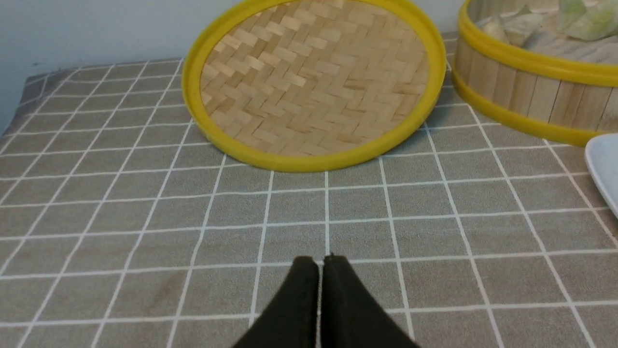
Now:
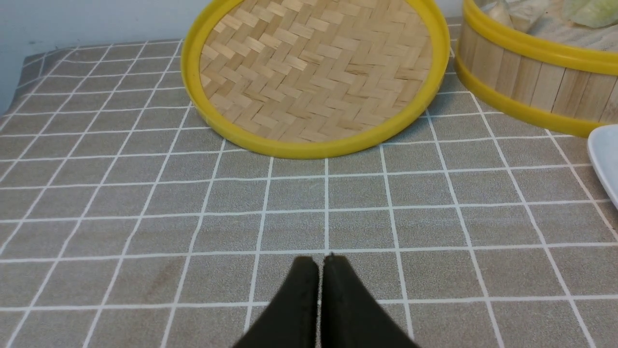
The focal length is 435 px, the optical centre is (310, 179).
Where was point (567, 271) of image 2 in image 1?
[568, 279]
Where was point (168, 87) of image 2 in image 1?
[169, 104]
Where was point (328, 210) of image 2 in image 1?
[329, 221]
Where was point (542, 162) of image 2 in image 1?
[540, 171]
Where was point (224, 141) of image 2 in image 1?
[225, 156]
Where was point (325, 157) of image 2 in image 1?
[325, 170]
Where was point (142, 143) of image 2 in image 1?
[143, 160]
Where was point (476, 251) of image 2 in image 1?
[476, 260]
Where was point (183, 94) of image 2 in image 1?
[184, 112]
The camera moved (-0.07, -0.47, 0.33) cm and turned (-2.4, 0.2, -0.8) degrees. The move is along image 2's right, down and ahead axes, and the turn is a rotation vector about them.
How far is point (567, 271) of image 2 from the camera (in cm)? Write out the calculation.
In image 1: (568, 279)
Lens distortion: small
With the camera's turn undone = (568, 279) rotated by (2.4, -0.2, 0.8) degrees = (562, 263)
Disparity in y = 263 - 271 = -8 px, too small to triangulate
Estimated depth: about 27.2 cm
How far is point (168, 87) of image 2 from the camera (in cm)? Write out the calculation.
In image 1: (169, 104)
Lens distortion: small
With the camera's turn undone = (169, 104) rotated by (2.4, -0.2, 0.8) degrees = (167, 83)
Disparity in y = 83 - 87 = -4 px, too small to triangulate
Estimated depth: about 49.0 cm
